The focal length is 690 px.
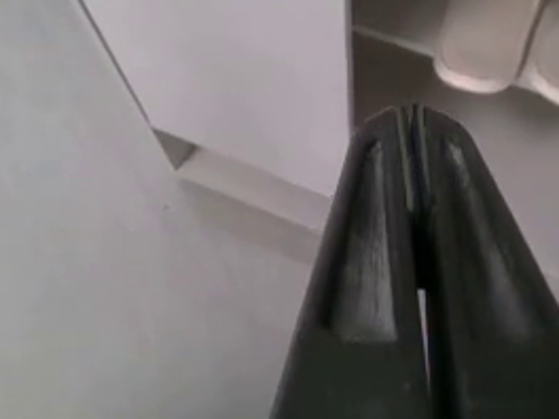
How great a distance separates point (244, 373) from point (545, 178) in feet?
1.533

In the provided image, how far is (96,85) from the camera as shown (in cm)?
112.2

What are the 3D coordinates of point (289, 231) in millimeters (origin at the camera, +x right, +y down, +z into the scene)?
(16, 30, 1005)

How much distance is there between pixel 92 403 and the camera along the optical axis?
0.969m

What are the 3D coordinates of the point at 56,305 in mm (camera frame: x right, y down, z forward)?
(-306, 132, 1019)

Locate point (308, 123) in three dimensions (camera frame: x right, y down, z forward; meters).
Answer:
(0.030, -0.088, 0.703)

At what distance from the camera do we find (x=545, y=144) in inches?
33.06

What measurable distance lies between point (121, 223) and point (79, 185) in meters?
0.093

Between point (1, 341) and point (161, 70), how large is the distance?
1.624 feet

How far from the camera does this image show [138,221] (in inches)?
41.02

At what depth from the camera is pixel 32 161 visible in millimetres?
1096

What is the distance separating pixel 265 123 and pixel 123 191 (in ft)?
1.253

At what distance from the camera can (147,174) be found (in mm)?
1064

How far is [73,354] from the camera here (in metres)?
0.994

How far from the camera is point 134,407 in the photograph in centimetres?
95.9

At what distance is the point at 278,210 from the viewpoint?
98.3cm

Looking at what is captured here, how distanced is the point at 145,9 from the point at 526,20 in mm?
351

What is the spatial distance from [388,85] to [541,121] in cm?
20.1
